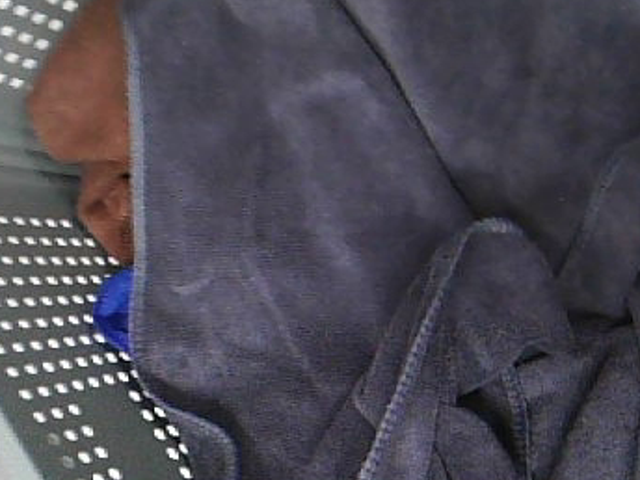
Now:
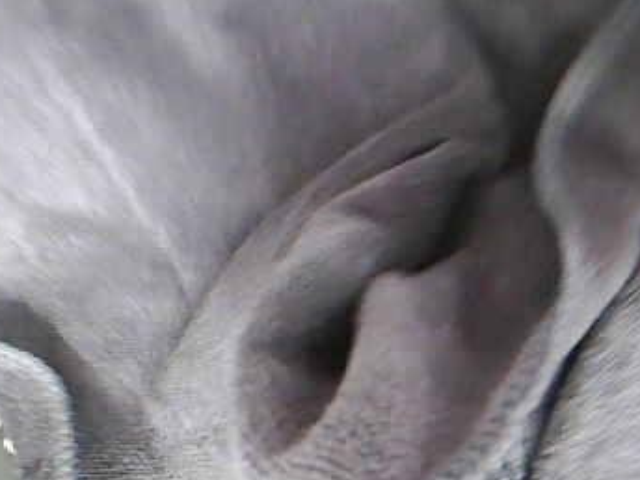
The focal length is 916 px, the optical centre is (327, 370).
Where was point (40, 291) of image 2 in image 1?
[227, 394]
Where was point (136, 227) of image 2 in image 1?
[291, 358]
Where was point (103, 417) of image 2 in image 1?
[257, 472]
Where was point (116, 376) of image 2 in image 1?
[268, 447]
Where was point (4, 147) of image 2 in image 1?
[218, 307]
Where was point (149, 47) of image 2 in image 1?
[308, 252]
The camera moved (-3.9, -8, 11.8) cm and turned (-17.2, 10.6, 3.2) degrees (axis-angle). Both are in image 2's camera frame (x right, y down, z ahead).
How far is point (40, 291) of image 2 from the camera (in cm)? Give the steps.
Match in image 1: (227, 394)
Lens distortion: small
Without the rotation = (227, 394) rotated by (17.2, -10.6, -3.2) degrees = (35, 118)
Shift in y = 118 − 291 = -173 px
Pixels from centre = 118 − 370 = -252 px
Depth = (focal length × move down − pixels from centre × move ahead) / shift = (916 × (-8) − (-252) × 11.8) / (-173) = (-7328 − (-2973.6)) / (-173) = -4354.4 / (-173) = 25.2 cm
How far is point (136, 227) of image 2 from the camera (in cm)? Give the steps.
Match in image 1: (291, 358)
Lens distortion: small
Without the rotation = (291, 358) rotated by (17.2, -10.6, -3.2) degrees = (102, 76)
Shift in y = 76 − 227 = -151 px
Pixels from centre = 76 − 370 = -294 px
Depth = (focal length × move down − pixels from centre × move ahead) / shift = (916 × (-8) − (-294) × 11.8) / (-151) = (-7328 − (-3469.2)) / (-151) = -3858.8 / (-151) = 25.6 cm
